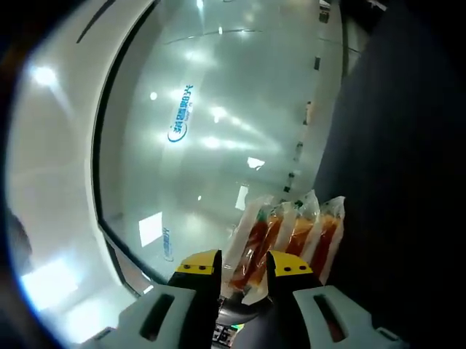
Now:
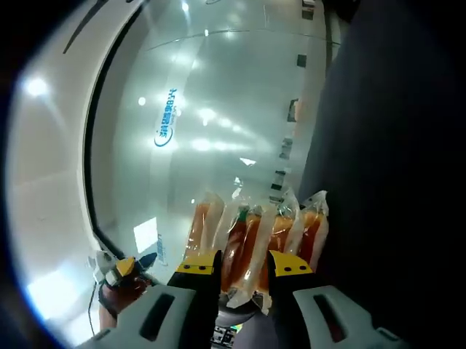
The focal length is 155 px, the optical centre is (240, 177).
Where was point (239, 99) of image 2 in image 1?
[252, 99]
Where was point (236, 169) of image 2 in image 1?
[245, 169]
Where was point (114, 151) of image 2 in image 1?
[124, 144]
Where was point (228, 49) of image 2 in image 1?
[243, 48]
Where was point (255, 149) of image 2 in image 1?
[265, 150]
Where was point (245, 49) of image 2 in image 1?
[259, 50]
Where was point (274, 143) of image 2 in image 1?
[284, 145]
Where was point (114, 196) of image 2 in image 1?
[122, 189]
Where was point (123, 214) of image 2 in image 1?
[130, 207]
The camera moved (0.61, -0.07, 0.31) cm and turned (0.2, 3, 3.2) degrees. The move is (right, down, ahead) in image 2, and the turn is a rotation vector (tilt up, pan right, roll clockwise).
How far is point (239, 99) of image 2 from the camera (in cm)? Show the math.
Match in image 1: (252, 99)
Lens distortion: too large to triangulate
Estimated depth ≈ 45.6 cm
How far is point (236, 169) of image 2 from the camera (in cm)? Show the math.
Match in image 1: (245, 169)
Lens distortion: small
With the camera's turn undone = (245, 169) rotated by (-0.2, -3, -3.2) degrees = (236, 170)
Shift in y = 170 − 169 = 1 px, too small to triangulate
Estimated depth ≈ 49.6 cm
